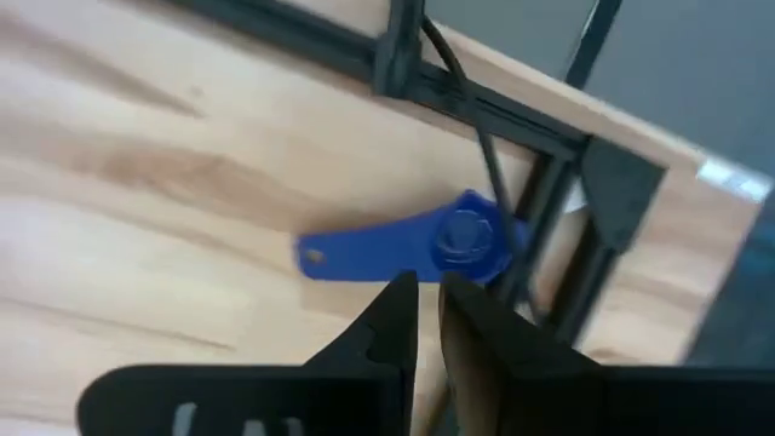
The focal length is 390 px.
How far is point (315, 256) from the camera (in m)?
0.235
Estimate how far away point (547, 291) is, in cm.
27.7
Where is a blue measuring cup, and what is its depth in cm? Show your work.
Location: (412, 247)
Edges: (319, 279), (501, 229)
Span in the image = sqrt((501 - 319)**2 + (279 - 229)**2) = 189 px
Actual span ~ 11.6 cm
Depth = focal length * actual span / span in the image = 390 * 11.6 / 189 = 23.9 cm
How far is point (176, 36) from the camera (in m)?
0.196
